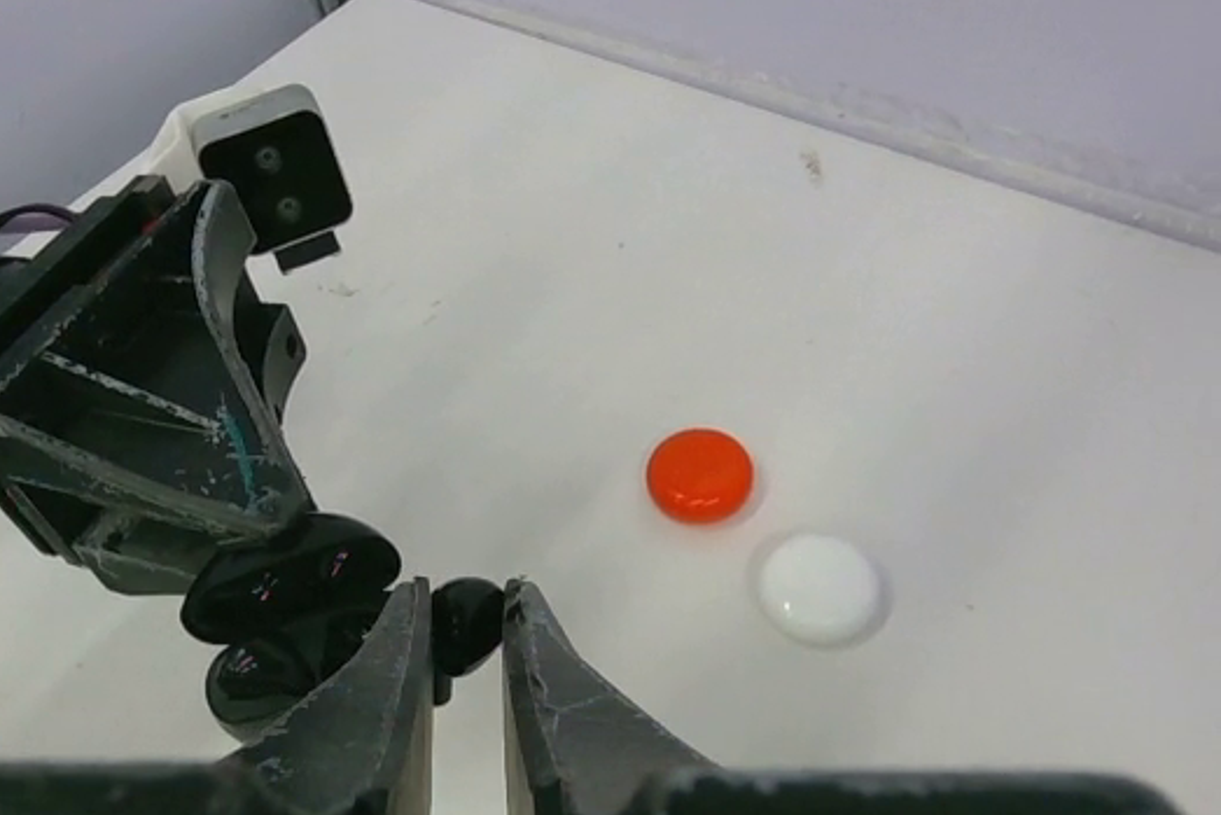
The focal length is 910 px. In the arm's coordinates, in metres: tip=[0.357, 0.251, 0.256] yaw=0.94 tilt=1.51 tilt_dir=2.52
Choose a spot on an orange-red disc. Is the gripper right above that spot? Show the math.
Orange-red disc: at (699, 475)
Spot straight below the gripper: (472, 598)
Gap right in the image ~ 0.063 m
Gap up in the image ~ 0.180 m
Image right, in the arm's axes = (cos(yaw), sin(yaw)) = (cos(0.94), sin(0.94)) = (0.590, 0.808)
Image up, in the arm's axes = (-sin(yaw), cos(yaw)) = (-0.808, 0.590)
Move = gap right * image right + gap up * image up = 0.063 * (0.590, 0.808) + 0.180 * (-0.808, 0.590) = (-0.108, 0.157) m
New position = tip + move = (0.357, 0.251) + (-0.108, 0.157) = (0.249, 0.408) m
Distance to move = sqrt((-0.108)**2 + 0.157**2) = 0.191 m
Lined up (within 0.02 m)? 0.191 >= 0.02, so no
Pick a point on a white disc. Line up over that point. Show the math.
White disc: at (818, 584)
Spot straight below the gripper: (472, 598)
Gap right in the image ~ 0.104 m
Gap up in the image ~ 0.118 m
Image right, in the arm's axes = (cos(yaw), sin(yaw)) = (cos(0.94), sin(0.94)) = (0.590, 0.808)
Image up, in the arm's axes = (-sin(yaw), cos(yaw)) = (-0.808, 0.590)
Move = gap right * image right + gap up * image up = 0.104 * (0.590, 0.808) + 0.118 * (-0.808, 0.590) = (-0.034, 0.154) m
New position = tip + move = (0.357, 0.251) + (-0.034, 0.154) = (0.323, 0.405) m
Distance to move = sqrt((-0.034)**2 + 0.154**2) = 0.158 m
Lined up before the move (within 0.02 m)? 0.158 >= 0.02, so no
